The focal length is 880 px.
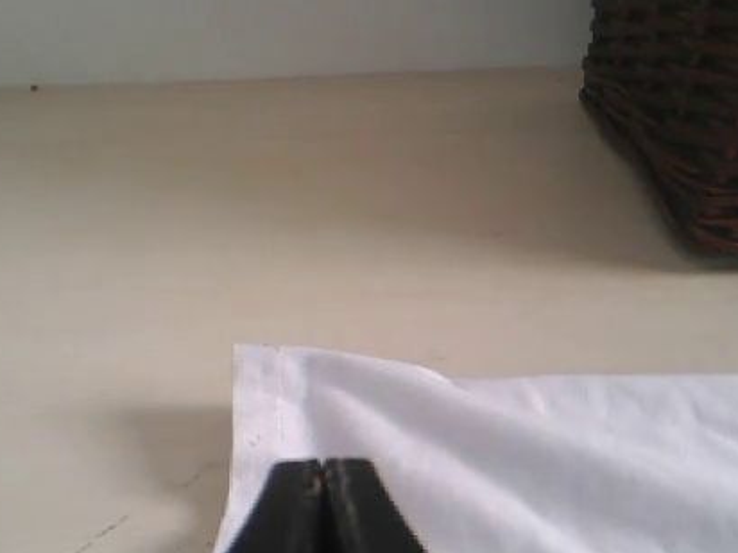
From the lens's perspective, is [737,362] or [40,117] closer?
[737,362]

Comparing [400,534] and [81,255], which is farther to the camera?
[81,255]

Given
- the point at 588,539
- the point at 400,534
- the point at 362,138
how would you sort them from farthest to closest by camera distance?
the point at 362,138, the point at 588,539, the point at 400,534

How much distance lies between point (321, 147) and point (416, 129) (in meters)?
0.07

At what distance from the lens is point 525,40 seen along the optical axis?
68.0 cm

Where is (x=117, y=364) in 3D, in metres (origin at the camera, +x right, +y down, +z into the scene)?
(-0.112, 0.039, 0.387)

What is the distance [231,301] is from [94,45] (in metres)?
0.33

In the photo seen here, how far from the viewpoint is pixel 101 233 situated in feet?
1.59

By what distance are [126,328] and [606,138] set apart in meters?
0.33

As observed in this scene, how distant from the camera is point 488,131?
1.940ft

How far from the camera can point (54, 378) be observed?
37.9 cm

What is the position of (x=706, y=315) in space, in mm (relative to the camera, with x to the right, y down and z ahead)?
(154, 18, 416)

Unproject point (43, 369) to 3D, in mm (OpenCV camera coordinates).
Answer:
(-144, 41, 384)

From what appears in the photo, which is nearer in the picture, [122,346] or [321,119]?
[122,346]

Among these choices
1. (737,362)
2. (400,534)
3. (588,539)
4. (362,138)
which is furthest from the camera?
(362,138)

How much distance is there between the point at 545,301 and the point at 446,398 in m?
0.11

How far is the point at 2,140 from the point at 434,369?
1.222 feet

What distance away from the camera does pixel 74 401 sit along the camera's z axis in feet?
1.20

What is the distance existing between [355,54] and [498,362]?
0.36 metres

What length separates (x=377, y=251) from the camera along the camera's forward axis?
0.47 meters

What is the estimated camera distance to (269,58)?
0.68 meters

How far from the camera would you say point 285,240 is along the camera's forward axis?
0.48 metres

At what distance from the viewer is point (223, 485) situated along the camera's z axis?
32.4 cm
